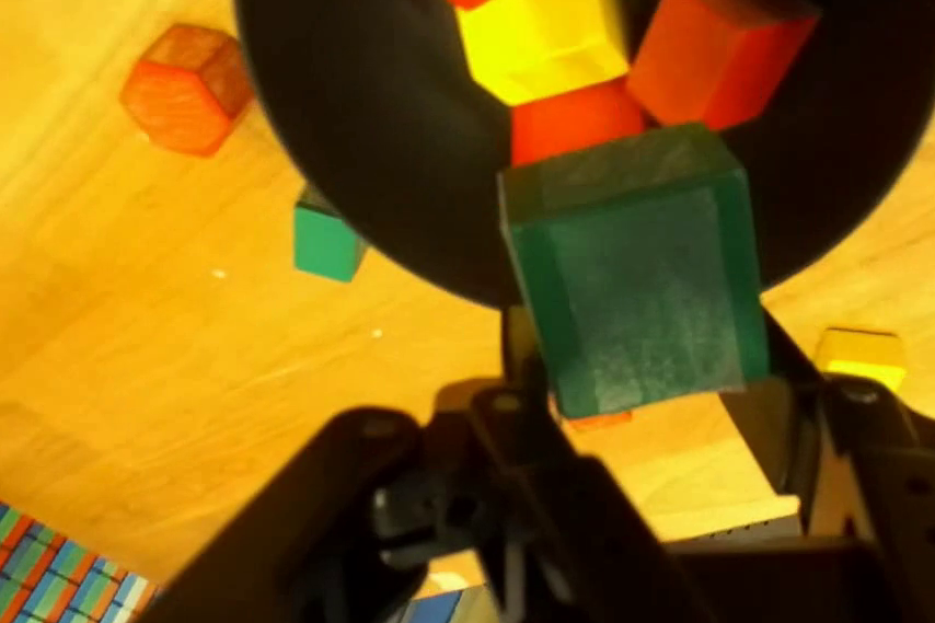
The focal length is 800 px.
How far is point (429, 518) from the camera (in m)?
0.116
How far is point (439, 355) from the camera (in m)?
0.383
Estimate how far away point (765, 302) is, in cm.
32.2
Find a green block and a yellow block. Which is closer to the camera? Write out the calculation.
Green block: pixel (648, 288), depth: about 13.5 cm
Yellow block: pixel (545, 25), depth: about 21.3 cm
Compare the depths: 13.5 < 21.3
Closer: green block
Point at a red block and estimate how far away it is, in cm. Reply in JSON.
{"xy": [719, 48], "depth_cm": 20.6}
